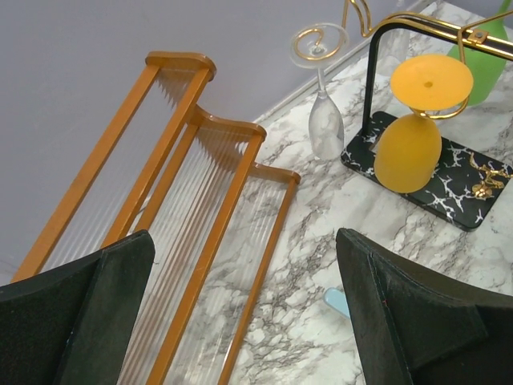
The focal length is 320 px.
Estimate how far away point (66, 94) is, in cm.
46.8
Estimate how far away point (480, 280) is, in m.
0.48
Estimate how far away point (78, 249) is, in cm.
37.3
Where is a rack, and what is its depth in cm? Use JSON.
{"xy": [189, 172], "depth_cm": 66.5}
